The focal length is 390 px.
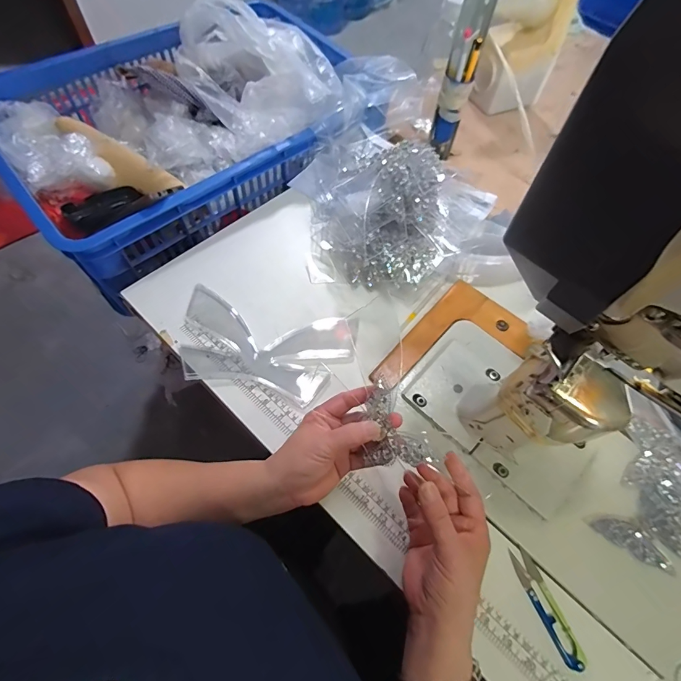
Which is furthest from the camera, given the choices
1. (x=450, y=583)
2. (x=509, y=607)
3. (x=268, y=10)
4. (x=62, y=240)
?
(x=268, y=10)

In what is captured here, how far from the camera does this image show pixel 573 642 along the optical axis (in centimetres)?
36.5

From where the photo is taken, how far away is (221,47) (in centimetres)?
72.2

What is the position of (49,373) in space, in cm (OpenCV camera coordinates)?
(-95.2, 10.8, 127.4)

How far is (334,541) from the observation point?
0.614 m

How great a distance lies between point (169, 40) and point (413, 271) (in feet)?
2.216

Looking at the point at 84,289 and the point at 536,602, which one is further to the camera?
the point at 84,289

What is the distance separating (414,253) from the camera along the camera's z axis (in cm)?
50.0

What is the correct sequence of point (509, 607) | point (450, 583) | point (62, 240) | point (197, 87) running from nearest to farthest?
point (450, 583)
point (509, 607)
point (62, 240)
point (197, 87)

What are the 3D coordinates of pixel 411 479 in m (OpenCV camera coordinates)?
(0.066, 0.130, 0.365)

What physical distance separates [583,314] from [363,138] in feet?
1.931

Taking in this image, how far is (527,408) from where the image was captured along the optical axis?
1.046 feet

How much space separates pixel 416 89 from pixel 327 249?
1.041 feet

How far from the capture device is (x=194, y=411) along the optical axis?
121.8 cm

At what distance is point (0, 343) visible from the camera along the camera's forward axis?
1.303 meters

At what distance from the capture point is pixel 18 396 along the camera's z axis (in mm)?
1233

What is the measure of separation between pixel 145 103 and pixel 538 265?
78.6 centimetres

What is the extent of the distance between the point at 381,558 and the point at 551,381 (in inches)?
9.59

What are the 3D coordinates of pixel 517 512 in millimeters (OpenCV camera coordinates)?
(191, 186, 421)

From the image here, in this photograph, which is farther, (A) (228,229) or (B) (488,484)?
(A) (228,229)

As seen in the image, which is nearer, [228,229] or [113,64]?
[228,229]

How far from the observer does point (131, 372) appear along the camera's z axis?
126.3 cm

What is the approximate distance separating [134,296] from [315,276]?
246 mm
